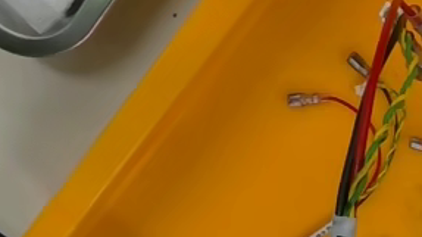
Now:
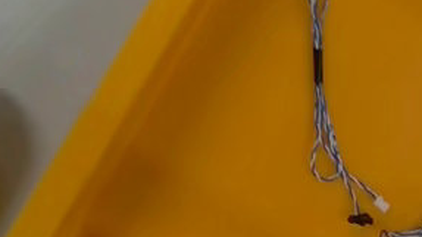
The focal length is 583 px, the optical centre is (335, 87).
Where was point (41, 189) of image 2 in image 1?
out of view
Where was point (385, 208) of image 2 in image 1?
out of view
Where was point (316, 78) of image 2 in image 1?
out of view
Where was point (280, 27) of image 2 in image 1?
out of view
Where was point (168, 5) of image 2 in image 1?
out of view
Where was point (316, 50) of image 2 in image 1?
out of view
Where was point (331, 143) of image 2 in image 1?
out of view
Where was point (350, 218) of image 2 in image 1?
out of view
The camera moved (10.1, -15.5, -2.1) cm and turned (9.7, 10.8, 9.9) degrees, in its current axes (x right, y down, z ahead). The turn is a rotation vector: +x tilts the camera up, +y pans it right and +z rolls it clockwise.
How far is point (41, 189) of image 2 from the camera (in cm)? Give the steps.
In image 1: out of view, so can't triangulate
Depth ≈ 24.6 cm
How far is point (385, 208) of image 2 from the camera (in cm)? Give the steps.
In image 1: out of view, so can't triangulate
Depth ≈ 34.0 cm
